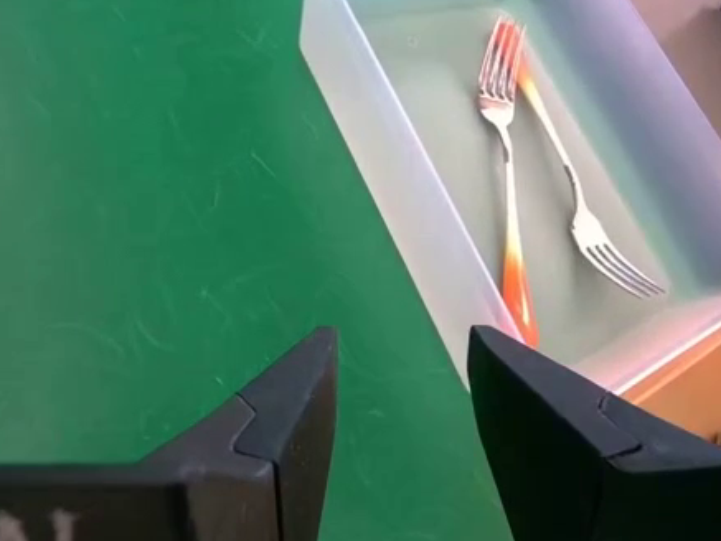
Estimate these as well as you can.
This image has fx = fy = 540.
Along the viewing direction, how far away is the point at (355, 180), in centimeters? It's about 28.8 cm away.
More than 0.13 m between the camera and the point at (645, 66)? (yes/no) Yes.
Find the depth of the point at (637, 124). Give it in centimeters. 32.9 cm.
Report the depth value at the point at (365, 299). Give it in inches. Maybe 10.5 in.
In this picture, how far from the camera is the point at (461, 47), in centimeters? Roughly 34.8 cm from the viewpoint.
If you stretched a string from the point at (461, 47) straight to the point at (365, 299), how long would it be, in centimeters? They're about 19.1 cm apart.
